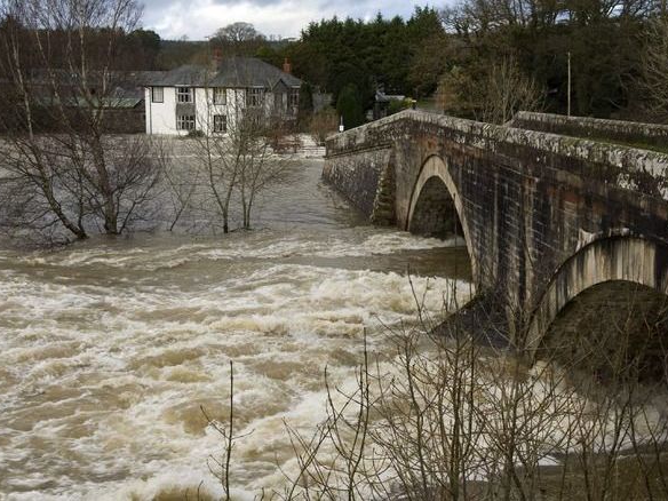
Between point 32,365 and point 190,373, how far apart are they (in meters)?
2.24

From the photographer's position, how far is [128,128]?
24.0 meters

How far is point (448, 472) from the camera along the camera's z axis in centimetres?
382

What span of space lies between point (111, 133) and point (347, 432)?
50.2 ft

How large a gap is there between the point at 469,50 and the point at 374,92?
16.6 metres

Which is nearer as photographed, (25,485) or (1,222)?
(25,485)

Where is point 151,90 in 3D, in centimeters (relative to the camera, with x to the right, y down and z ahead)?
(-1102, -964, 5439)

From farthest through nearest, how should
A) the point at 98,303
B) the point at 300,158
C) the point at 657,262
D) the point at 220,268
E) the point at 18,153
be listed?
the point at 300,158 > the point at 18,153 > the point at 220,268 > the point at 98,303 > the point at 657,262

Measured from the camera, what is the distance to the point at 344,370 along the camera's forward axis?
37.1 feet

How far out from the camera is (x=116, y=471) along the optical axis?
8528 mm

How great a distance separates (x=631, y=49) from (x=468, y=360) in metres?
31.3

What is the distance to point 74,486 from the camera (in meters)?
8.26

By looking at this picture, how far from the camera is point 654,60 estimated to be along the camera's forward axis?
24279 mm

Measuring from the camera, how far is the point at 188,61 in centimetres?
6968

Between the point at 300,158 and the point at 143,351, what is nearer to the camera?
the point at 143,351

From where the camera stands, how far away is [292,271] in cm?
1708

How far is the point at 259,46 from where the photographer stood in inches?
2727

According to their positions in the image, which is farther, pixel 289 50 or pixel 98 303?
pixel 289 50

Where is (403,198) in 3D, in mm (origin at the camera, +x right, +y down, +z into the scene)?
(1735, -1305, 22438)

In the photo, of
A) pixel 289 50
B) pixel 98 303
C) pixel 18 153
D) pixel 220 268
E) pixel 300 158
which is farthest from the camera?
pixel 289 50

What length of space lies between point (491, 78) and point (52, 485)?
27540 millimetres

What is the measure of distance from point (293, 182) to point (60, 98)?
36.2ft

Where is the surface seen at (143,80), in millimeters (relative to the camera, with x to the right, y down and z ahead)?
(-5841, -5212, 27625)
